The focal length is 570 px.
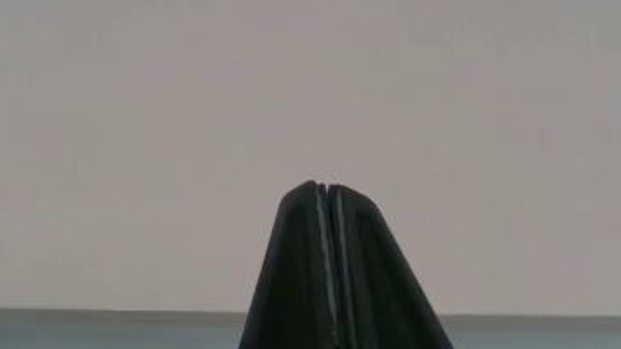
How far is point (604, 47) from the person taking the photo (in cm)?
53.5

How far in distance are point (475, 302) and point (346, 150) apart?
155 mm

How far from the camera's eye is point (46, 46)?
0.567 m

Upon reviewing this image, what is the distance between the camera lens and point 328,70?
20.68 inches

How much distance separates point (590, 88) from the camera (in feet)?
1.625

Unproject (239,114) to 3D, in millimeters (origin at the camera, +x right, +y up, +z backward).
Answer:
(-60, 50, -481)

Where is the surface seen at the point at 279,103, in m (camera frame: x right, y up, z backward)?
(-0.027, 0.060, -0.490)

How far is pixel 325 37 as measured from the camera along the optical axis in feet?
1.849

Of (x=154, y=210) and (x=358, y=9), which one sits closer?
(x=154, y=210)

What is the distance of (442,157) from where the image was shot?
0.440 m

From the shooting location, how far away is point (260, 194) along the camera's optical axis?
41.3 centimetres

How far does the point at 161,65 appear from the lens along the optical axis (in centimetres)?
53.5

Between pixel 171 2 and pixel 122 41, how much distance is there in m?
0.076

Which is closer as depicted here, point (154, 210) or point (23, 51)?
point (154, 210)

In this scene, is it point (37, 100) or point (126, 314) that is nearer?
point (126, 314)

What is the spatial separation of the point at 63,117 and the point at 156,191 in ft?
0.432

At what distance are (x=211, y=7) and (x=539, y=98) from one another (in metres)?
0.335

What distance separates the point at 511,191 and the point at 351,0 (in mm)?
280

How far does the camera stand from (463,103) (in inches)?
19.12

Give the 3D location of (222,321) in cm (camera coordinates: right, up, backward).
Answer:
(-5.7, -9.5, -35.9)

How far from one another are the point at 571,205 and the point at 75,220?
347mm
